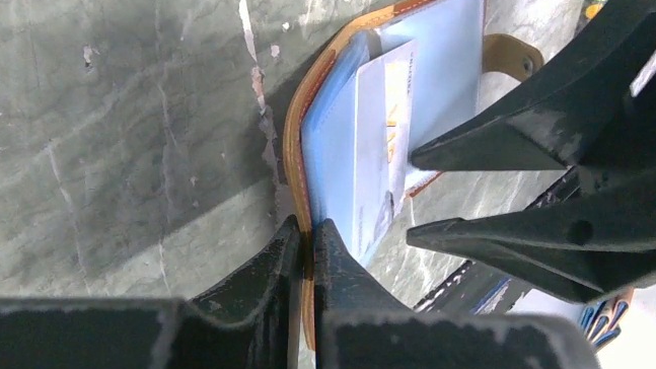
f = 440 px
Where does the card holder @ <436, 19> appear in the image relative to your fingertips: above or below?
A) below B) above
B)
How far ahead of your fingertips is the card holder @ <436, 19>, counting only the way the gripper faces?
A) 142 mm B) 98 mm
B)
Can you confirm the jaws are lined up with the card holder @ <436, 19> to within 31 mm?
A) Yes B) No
B)
